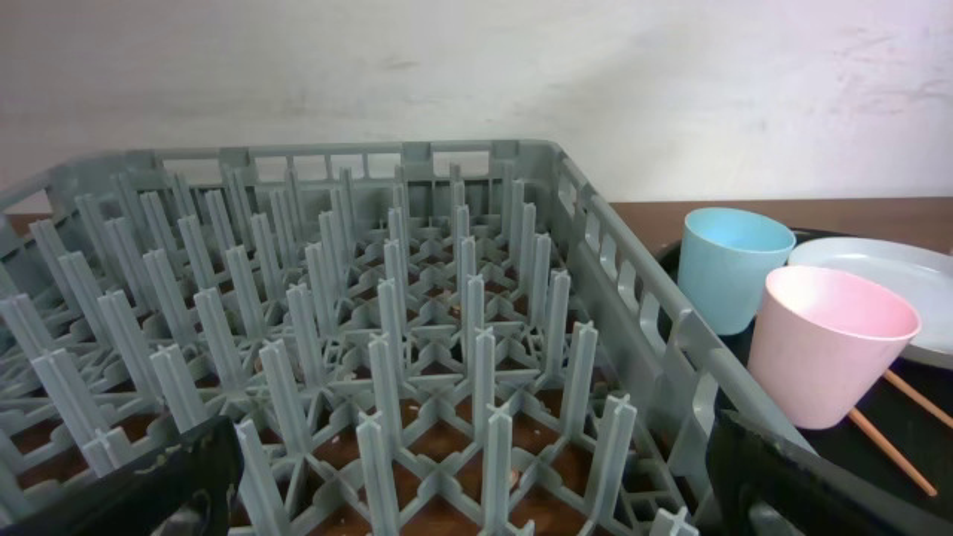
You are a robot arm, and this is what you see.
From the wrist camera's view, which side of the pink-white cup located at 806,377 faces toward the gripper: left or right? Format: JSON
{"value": "left"}
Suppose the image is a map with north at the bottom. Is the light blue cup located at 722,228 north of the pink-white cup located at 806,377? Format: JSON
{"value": "no"}
